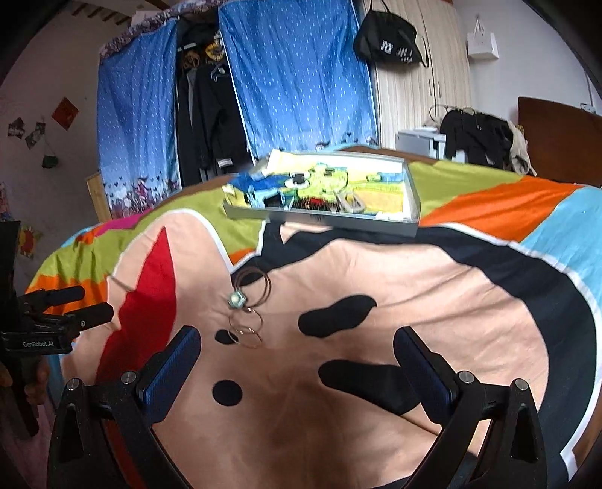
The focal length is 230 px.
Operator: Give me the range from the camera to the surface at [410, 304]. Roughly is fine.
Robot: Somewhere near 10in.
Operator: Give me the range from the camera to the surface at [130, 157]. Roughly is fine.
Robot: Somewhere near 39in.
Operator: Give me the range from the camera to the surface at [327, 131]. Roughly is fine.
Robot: Somewhere near 39in.
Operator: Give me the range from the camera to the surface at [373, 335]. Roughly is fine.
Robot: Somewhere near 9in.
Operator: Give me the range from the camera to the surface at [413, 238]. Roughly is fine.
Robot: Somewhere near 13in.
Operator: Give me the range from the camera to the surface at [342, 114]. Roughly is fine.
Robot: Somewhere near 37in.
